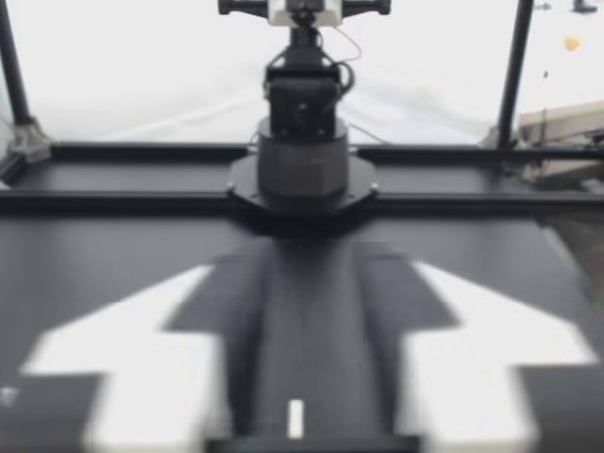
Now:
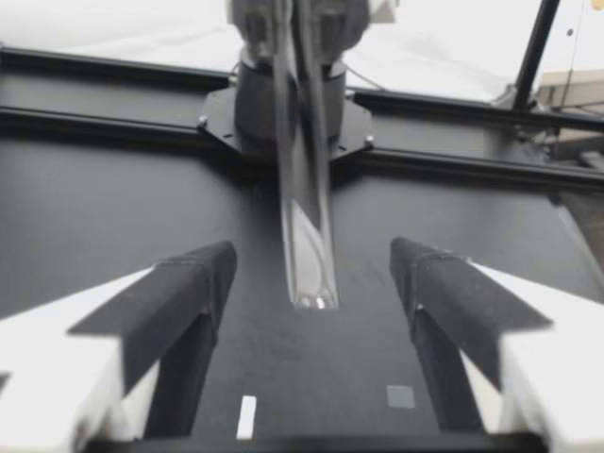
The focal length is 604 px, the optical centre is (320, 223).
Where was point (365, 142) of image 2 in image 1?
[370, 190]
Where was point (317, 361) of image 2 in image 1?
[348, 370]
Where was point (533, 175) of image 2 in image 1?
[519, 203]
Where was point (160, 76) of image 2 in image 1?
[189, 152]
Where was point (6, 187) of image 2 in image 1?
[75, 256]
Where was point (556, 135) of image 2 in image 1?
[540, 167]
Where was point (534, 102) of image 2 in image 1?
[516, 140]
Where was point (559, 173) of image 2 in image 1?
[541, 199]
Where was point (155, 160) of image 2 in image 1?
[194, 223]
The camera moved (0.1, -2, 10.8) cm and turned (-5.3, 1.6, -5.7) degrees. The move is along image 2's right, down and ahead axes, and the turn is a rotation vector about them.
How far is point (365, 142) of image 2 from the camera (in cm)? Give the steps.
In image 1: (370, 190)
Lens distortion: small
Corrected for the turn = (370, 190) rotated by (5.3, -1.6, 5.7) degrees = (359, 138)
Shift in x = 359 − 365 = -6 px, too small to triangulate
Depth by eye ≈ 68.8 cm
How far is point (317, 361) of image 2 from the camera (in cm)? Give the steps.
In image 1: (348, 370)
Lens distortion: small
Corrected for the turn = (348, 370) rotated by (5.3, -1.6, 5.7) degrees = (319, 313)
Shift in y = 313 − 361 = -48 px
Pixels from centre = 313 − 223 = 90 px
Depth = (focal length × move down − pixels from centre × move ahead) / shift = (604 × (-2) − 90 × 10.8) / (-48) = (-1208 − 972) / (-48) = -2180 / (-48) = 45.4 cm
